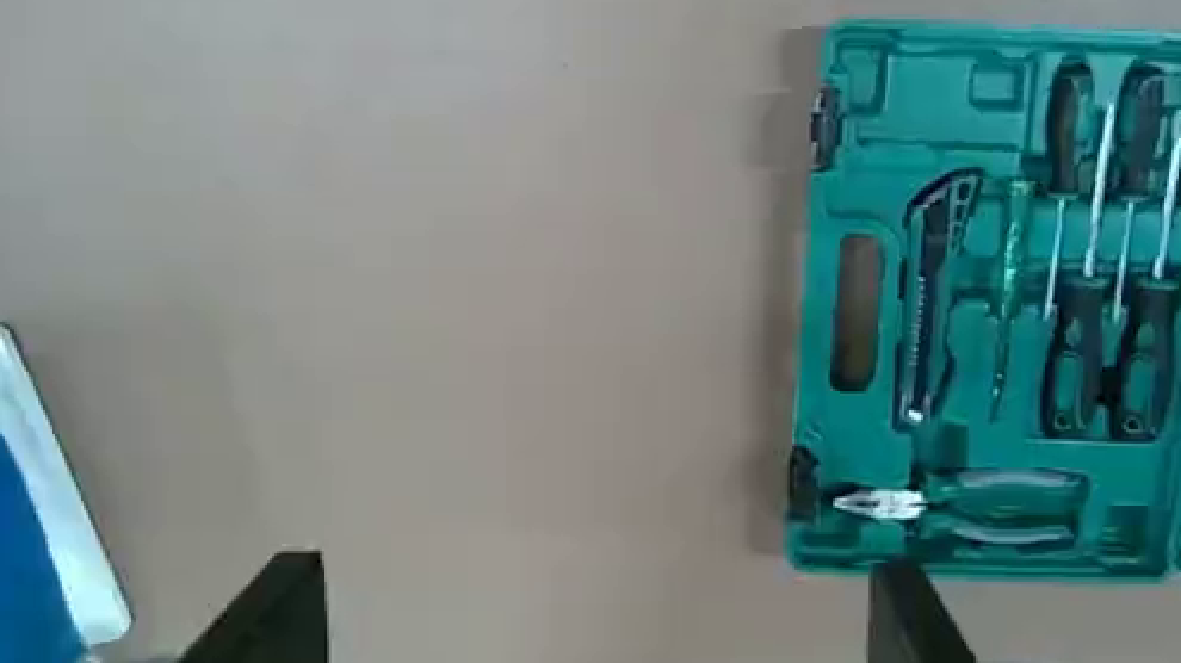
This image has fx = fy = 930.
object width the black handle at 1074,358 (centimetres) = 3.5
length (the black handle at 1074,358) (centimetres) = 10.4
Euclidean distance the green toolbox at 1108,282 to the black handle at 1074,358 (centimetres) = 5.2
